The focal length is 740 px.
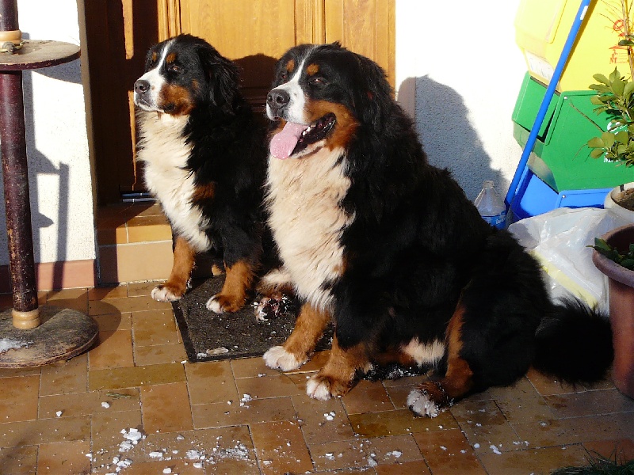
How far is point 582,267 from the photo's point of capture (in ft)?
10.4

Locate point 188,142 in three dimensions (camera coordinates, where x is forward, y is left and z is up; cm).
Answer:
(321, 56, 41)

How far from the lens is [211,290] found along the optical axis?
12.0 feet

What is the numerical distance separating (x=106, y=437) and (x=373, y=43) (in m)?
2.29

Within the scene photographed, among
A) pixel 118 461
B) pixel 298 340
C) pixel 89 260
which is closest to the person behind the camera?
pixel 118 461

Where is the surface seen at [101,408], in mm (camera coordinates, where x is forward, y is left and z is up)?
(2723, 789, -627)

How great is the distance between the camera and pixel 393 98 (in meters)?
2.66

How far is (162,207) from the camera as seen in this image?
3398mm

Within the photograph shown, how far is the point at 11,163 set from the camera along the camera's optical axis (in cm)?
288

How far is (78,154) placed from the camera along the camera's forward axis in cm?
344

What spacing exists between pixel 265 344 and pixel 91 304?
2.94 ft

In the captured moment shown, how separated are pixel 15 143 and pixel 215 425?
4.31 feet

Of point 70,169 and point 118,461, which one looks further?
point 70,169

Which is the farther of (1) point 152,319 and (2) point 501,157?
(2) point 501,157

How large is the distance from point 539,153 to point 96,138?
7.25ft

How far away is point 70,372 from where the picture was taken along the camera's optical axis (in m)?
2.95

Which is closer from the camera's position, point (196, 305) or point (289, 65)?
point (289, 65)

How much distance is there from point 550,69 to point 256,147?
149 centimetres

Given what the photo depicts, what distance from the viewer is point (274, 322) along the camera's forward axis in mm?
3381

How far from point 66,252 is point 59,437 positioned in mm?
1248

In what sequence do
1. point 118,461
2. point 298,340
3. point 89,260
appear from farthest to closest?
point 89,260
point 298,340
point 118,461

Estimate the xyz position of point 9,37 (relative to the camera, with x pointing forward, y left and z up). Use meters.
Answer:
(2.71, 1.12, 0.73)

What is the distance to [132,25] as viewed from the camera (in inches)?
142
